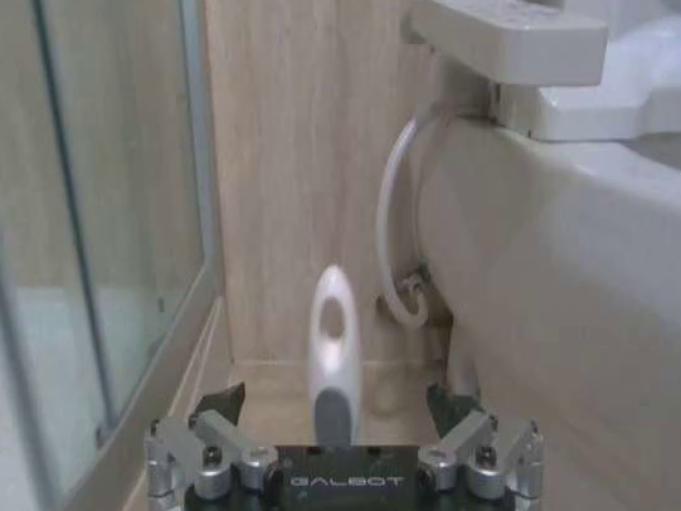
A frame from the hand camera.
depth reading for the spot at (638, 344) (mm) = 287
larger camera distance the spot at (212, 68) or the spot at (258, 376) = spot at (258, 376)
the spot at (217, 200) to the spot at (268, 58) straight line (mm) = 197
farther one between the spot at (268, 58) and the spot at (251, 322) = spot at (251, 322)
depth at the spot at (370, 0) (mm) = 658
